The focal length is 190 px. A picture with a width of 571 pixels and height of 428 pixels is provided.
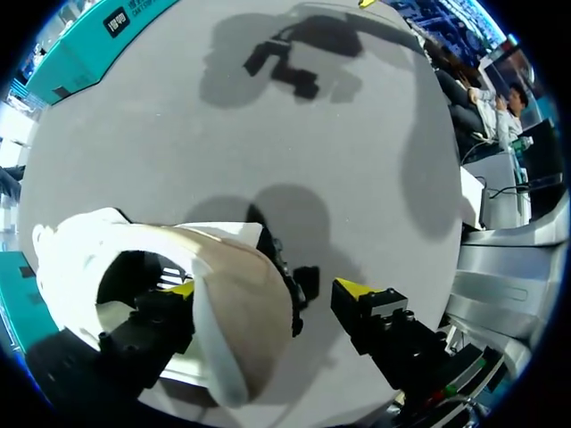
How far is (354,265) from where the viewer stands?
0.159m

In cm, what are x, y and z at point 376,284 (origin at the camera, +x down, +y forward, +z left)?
(7.1, 16.0, -9.7)

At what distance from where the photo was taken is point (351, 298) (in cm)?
7.4

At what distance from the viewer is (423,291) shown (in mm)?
164

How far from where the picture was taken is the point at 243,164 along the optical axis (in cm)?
15.7

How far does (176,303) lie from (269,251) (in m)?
0.092

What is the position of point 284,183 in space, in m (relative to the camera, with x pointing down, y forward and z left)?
(-0.025, 0.158, -0.004)

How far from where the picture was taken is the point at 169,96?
155 mm

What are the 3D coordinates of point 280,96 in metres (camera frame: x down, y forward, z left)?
(-0.117, 0.164, -0.002)

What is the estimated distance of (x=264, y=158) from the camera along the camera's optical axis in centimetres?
15.9

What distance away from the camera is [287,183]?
15.9 cm

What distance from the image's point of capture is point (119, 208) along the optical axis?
0.142 m

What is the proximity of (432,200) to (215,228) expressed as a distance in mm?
239

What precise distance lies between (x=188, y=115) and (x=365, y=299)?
8.03 inches

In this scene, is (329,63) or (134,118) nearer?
(134,118)

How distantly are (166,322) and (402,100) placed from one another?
0.315 meters

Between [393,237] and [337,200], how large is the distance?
0.073 metres

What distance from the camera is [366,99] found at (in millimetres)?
174

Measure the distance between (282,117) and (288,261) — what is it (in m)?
0.132
